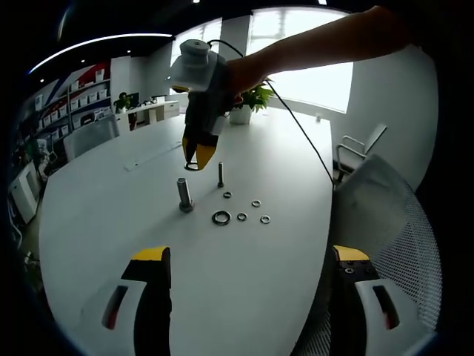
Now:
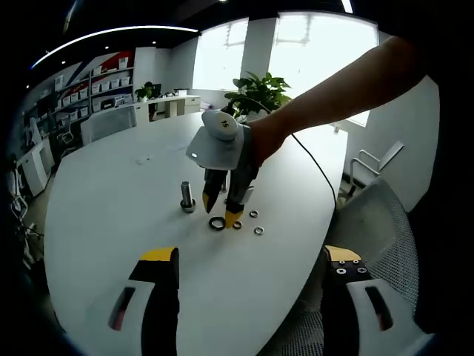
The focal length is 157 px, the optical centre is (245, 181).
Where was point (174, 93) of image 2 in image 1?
[152, 101]
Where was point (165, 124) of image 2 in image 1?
[147, 130]
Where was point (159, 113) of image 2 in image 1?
[139, 123]
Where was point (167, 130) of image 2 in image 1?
[150, 135]
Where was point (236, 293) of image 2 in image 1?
[257, 288]
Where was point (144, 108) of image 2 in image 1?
[124, 119]
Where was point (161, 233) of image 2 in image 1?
[162, 237]
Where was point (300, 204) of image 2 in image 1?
[299, 189]
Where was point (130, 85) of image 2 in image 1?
[108, 97]
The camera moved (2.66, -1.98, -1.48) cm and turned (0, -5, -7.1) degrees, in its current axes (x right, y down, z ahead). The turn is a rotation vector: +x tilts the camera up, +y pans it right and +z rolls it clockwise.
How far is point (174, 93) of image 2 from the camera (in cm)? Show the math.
Same point in image 1: (152, 101)
Lens distortion: too large to triangulate
Depth ~ 333.9 cm
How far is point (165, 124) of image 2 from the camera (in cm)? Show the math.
Same point in image 1: (147, 130)
Lens distortion: too large to triangulate
Depth ~ 87.9 cm
